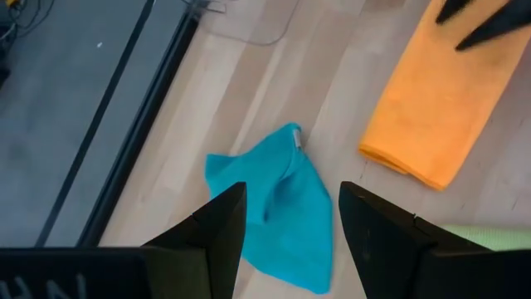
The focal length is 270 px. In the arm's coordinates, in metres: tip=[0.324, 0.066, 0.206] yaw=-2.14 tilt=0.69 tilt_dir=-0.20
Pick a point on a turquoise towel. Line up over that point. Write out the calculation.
Turquoise towel: pixel (288, 245)
Spot straight below the gripper: (330, 218)
Error right in the picture ~ -0.047 m
Error up in the picture ~ -0.027 m
Picture right, in the arm's axes = (cos(yaw), sin(yaw)) = (cos(-2.14), sin(-2.14)) = (-0.539, -0.842)
Picture up, in the arm's axes = (-sin(yaw), cos(yaw)) = (0.842, -0.539)
Move = error right * picture right + error up * picture up = -0.047 * (-0.539, -0.842) + (-0.027) * (0.842, -0.539) = (0.003, 0.054) m
New position = tip + move = (0.324, 0.066) + (0.003, 0.054) = (0.327, 0.120) m
Length of the move = sqrt(0.003**2 + 0.054**2) = 0.054 m
Lined up before moving (within 0.02 m)? 0.054 >= 0.02, so no
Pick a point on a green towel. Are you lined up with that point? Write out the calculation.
Green towel: pixel (499, 239)
Spot straight below the gripper: (330, 218)
Error right in the picture ~ 0.150 m
Error up in the picture ~ -0.021 m
Picture right, in the arm's axes = (cos(yaw), sin(yaw)) = (cos(-2.14), sin(-2.14)) = (-0.539, -0.842)
Picture up, in the arm's axes = (-sin(yaw), cos(yaw)) = (0.842, -0.539)
Move = error right * picture right + error up * picture up = 0.150 * (-0.539, -0.842) + (-0.021) * (0.842, -0.539) = (-0.099, -0.115) m
New position = tip + move = (0.324, 0.066) + (-0.099, -0.115) = (0.225, -0.049) m
Length of the move = sqrt((-0.099)**2 + (-0.115)**2) = 0.152 m
Lined up (within 0.02 m)? 0.152 >= 0.02, so no
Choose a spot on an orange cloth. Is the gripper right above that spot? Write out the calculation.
Orange cloth: pixel (441, 95)
Spot straight below the gripper: (330, 218)
Error right in the picture ~ 0.126 m
Error up in the picture ~ 0.126 m
Picture right, in the arm's axes = (cos(yaw), sin(yaw)) = (cos(-2.14), sin(-2.14)) = (-0.539, -0.842)
Picture up, in the arm's axes = (-sin(yaw), cos(yaw)) = (0.842, -0.539)
Move = error right * picture right + error up * picture up = 0.126 * (-0.539, -0.842) + 0.126 * (0.842, -0.539) = (0.038, -0.174) m
New position = tip + move = (0.324, 0.066) + (0.038, -0.174) = (0.362, -0.108) m
Length of the move = sqrt(0.038**2 + (-0.174)**2) = 0.178 m
Lined up (within 0.02 m)? 0.178 >= 0.02, so no
